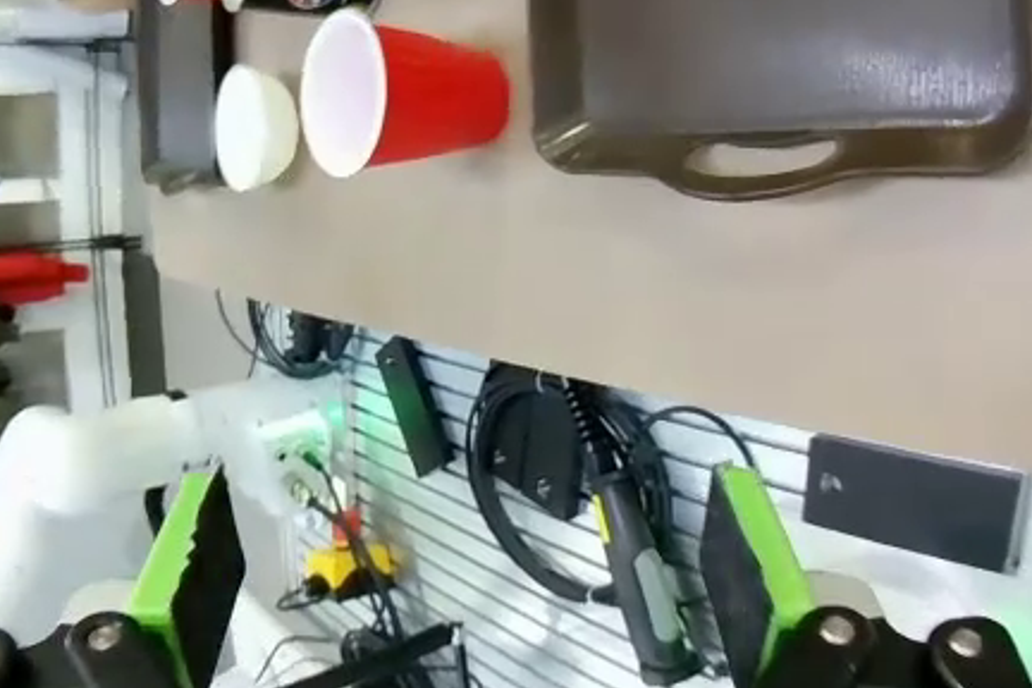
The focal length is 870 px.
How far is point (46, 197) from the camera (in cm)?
405.7
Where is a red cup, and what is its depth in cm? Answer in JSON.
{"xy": [390, 94], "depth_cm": 47.8}
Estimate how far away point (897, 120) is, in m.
0.343
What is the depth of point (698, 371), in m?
0.445
